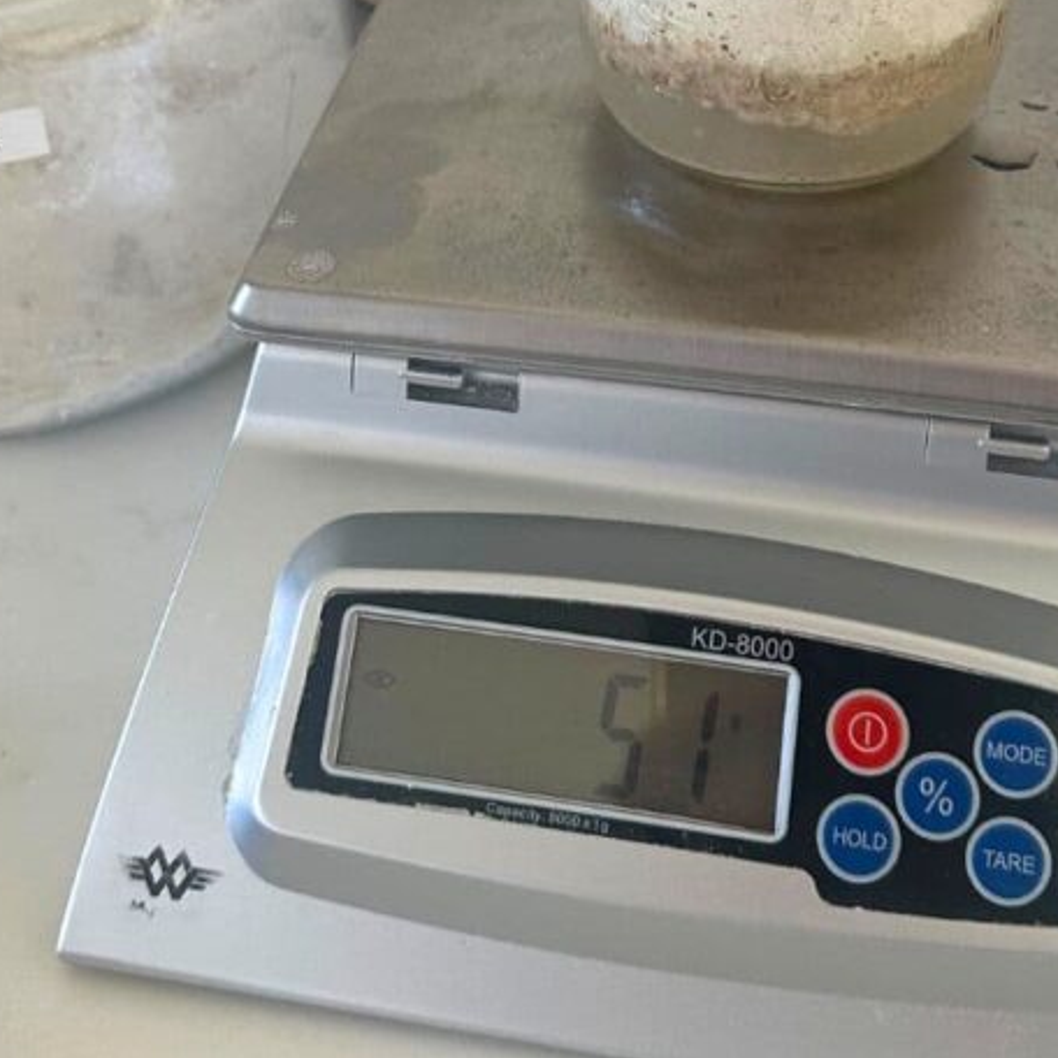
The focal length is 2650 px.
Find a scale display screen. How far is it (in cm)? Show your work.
Pixel: (567, 720)
Edge pixels: (342, 687), (785, 757)
Size in pixels = sqrt((785 - 342)^2 + (757 - 687)^2) = 448 px
Physical size ≈ 7.3 cm
Distance from the camera = focal length * physical size / size in pixels = 2650 * 7.3 / 448 = 43.2 cm
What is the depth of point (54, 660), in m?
0.49
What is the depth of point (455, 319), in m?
0.43
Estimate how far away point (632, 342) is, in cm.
43.0
